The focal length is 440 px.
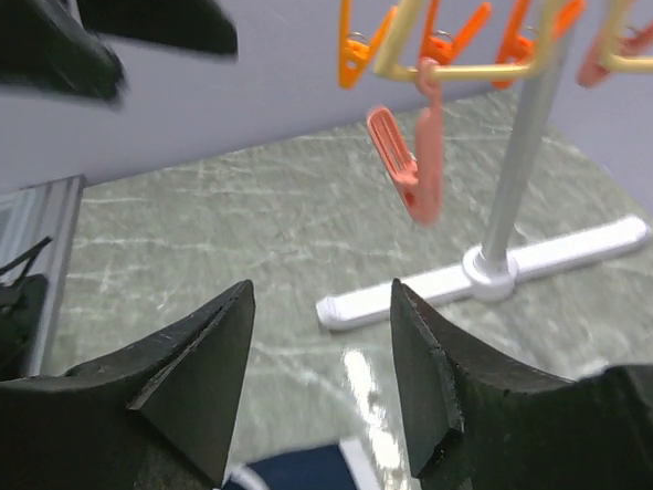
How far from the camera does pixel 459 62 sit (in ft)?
2.254

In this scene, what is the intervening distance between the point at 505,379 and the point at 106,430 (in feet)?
0.193

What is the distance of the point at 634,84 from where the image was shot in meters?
0.498

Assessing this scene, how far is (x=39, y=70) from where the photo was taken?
11.8 cm

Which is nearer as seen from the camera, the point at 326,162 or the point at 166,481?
the point at 166,481

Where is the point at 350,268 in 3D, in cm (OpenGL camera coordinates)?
(2.8, -2.7, -50.3)

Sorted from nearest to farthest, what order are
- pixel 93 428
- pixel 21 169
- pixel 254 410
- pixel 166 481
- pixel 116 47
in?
pixel 93 428 < pixel 166 481 < pixel 254 410 < pixel 116 47 < pixel 21 169

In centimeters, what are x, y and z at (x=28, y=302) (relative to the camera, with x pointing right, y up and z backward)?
(-34.6, -6.6, -50.6)

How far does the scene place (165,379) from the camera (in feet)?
0.244

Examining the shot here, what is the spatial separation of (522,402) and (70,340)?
1.763 feet

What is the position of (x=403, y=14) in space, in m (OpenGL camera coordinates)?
(0.025, 0.075, -0.139)

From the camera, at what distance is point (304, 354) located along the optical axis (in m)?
0.437

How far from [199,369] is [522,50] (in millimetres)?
232

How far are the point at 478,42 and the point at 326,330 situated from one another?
520 mm

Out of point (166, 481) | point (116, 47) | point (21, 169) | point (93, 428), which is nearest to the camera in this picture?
point (93, 428)

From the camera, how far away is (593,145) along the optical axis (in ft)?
1.886

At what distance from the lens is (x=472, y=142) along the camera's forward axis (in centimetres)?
63.3

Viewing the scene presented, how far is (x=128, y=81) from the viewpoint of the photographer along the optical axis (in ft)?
1.920

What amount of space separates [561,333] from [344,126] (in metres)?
0.435

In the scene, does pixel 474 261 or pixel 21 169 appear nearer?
pixel 474 261

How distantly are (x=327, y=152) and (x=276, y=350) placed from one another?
0.326m

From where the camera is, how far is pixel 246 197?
23.72 inches

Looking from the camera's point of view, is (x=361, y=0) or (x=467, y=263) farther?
(x=361, y=0)
